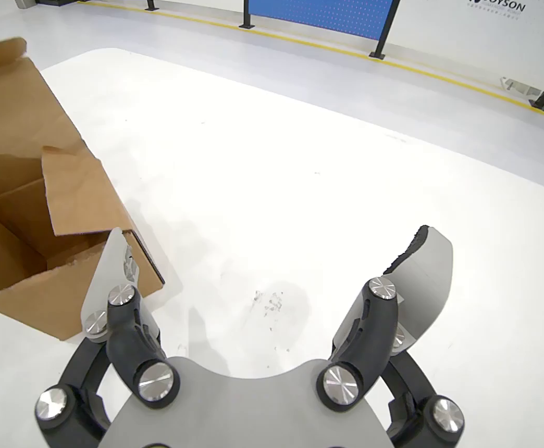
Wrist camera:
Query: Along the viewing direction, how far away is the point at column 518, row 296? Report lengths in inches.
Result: 8.8 in
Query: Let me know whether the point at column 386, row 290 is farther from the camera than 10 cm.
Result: no
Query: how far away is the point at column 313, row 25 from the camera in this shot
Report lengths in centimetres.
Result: 226.2 cm
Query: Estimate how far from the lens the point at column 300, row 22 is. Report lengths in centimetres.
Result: 229.3 cm
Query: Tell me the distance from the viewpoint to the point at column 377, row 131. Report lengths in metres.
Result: 0.362 m
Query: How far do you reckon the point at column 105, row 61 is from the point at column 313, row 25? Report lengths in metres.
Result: 2.470 m
